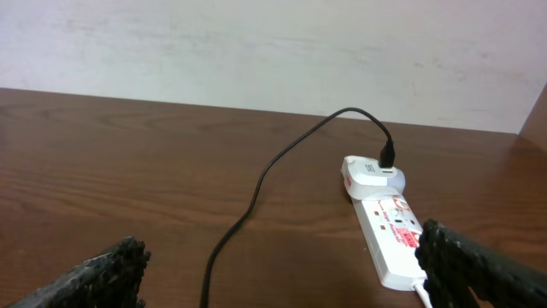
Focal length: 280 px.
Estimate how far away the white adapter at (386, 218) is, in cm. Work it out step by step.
True span ≈ 15.8 cm
Edge pixels: (366, 157), (411, 290)
Apparent span = √((411 - 366)² + (290 - 157)²) = 140 px
Distance from the camera = focal length × true span / apparent span = 280 × 15.8 / 140 = 31.6 cm
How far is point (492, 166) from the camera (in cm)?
49.5
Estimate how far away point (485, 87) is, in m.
0.58
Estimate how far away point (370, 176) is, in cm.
33.5
